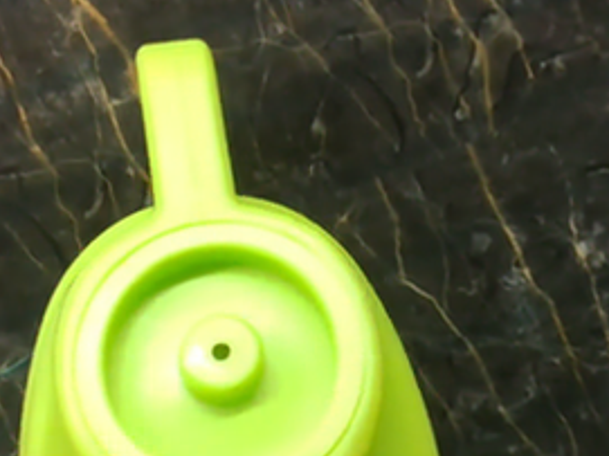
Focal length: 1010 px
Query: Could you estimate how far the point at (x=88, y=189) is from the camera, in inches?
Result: 15.8 in
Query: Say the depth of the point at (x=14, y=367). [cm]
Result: 39.5 cm
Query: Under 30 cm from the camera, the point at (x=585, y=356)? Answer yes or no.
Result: No
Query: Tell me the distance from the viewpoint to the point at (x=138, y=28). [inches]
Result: 16.1 in
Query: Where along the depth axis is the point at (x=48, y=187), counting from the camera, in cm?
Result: 40.0 cm
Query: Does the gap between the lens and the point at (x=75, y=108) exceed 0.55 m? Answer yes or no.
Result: No
